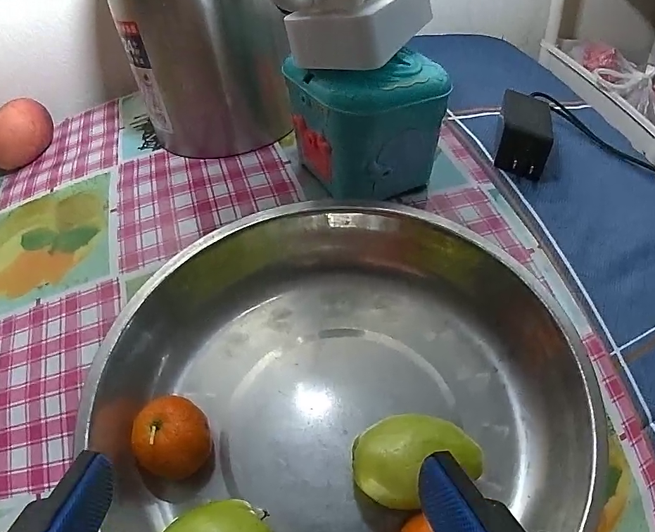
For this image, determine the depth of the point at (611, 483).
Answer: 16.6 centimeters
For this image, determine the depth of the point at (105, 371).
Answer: 17.3 centimeters
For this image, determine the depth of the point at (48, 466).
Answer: 17.1 centimeters
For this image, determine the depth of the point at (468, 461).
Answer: 15.0 centimeters
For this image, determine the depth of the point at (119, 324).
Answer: 18.7 centimeters
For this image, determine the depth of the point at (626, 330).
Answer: 21.9 centimeters
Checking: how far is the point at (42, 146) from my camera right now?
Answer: 33.8 centimeters
